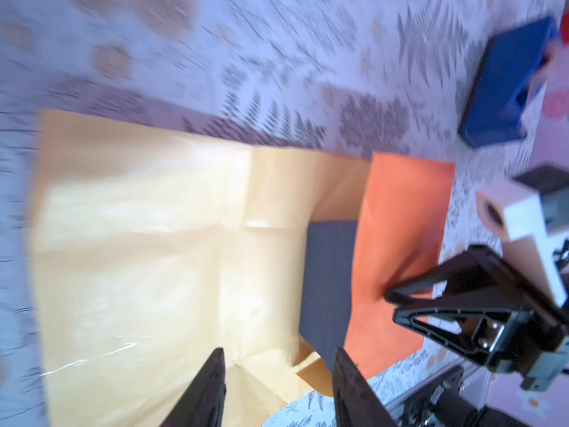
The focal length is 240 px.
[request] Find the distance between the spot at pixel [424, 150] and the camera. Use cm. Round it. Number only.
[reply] 33
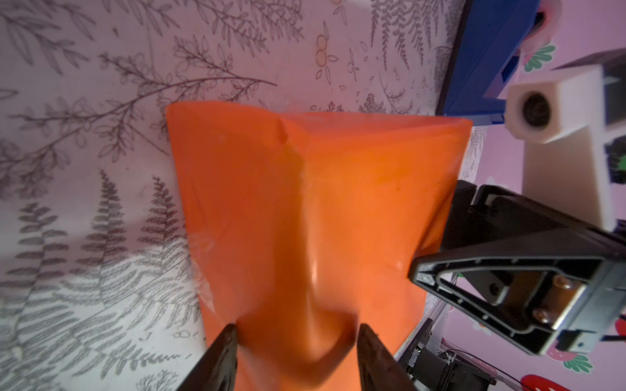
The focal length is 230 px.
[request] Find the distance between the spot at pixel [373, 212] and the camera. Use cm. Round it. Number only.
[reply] 9
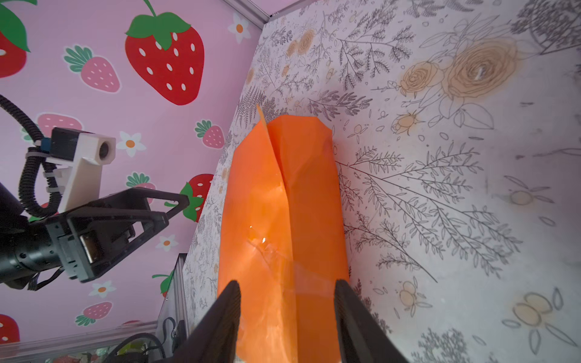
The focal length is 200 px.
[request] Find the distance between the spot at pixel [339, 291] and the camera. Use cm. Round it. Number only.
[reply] 9
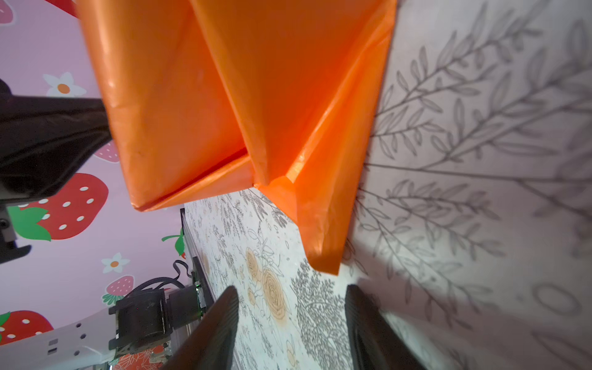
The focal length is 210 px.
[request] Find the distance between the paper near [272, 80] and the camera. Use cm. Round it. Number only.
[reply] 6
